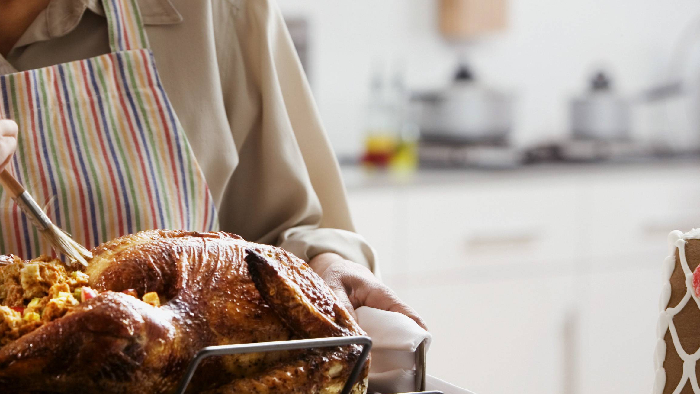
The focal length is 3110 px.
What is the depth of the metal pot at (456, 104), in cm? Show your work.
Endpoints: (412, 101), (512, 101)
Real size ≈ 17.8 cm
Size in pixels = 512 - 412 = 100 px
Depth = focal length × real size / size in pixels = 3110 × 17.8 / 100 = 553.6 cm
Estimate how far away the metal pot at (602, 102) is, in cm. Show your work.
Endpoints: (599, 70), (599, 140)
Real size ≈ 13.2 cm
Size in pixels = 140 - 70 = 70 px
Depth = focal length × real size / size in pixels = 3110 × 13.2 / 70 = 586.5 cm
